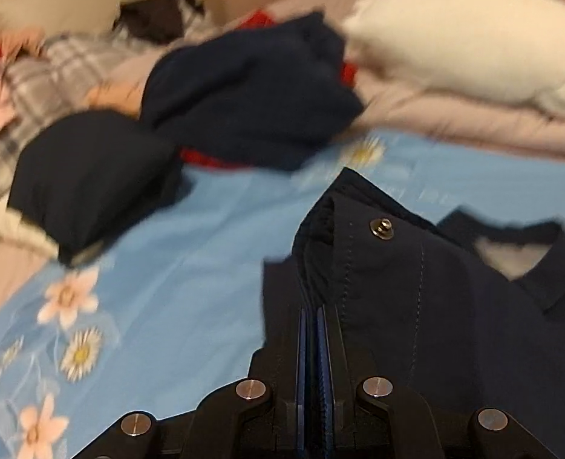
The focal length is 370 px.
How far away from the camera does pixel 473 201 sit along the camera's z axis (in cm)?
44.8

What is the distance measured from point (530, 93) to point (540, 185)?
152 mm

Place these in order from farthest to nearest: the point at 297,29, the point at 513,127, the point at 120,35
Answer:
1. the point at 120,35
2. the point at 297,29
3. the point at 513,127

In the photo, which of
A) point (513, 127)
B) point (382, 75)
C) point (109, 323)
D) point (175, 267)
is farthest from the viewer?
point (382, 75)

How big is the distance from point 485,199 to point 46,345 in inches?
23.54

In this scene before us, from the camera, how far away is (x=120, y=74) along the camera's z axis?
764 millimetres

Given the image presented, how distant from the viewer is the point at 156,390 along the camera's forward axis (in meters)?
0.324

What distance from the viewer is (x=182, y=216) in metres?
0.527

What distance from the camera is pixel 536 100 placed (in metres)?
0.465

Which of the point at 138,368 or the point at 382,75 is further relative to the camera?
the point at 382,75

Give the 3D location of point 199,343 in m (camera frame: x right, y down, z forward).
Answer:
(-0.085, 0.115, 0.362)

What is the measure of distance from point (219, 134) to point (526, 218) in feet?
1.525

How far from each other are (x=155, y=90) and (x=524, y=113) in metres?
0.622

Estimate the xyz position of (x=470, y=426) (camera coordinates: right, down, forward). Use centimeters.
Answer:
(3.9, 4.3, 6.4)

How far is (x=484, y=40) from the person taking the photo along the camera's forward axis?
465 millimetres

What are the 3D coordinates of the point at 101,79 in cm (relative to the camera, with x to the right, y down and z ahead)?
(-46.6, -37.5, 81.5)

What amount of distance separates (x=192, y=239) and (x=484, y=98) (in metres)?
0.498

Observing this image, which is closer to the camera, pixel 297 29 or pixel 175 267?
pixel 175 267

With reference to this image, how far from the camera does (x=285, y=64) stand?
50.8cm

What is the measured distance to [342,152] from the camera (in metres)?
0.580

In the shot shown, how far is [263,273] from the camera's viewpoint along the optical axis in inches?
15.17

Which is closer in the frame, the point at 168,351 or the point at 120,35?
the point at 168,351

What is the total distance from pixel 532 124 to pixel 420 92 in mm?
201
